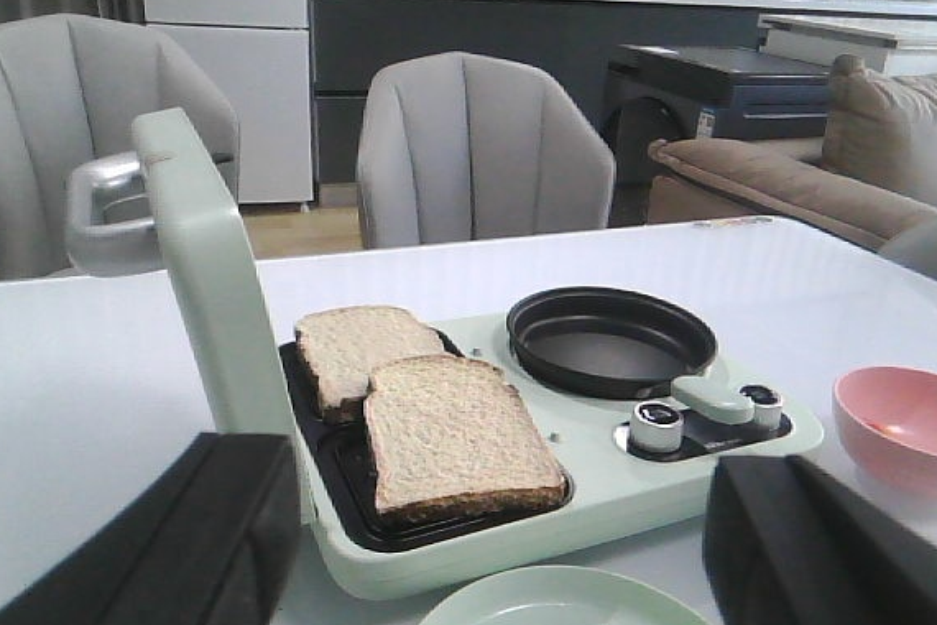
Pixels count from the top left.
Of the bread @ column 461, row 449 and the pink bowl, the camera is closer to the bread.
The physical width of the bread @ column 461, row 449 comes out to 10.3 centimetres.
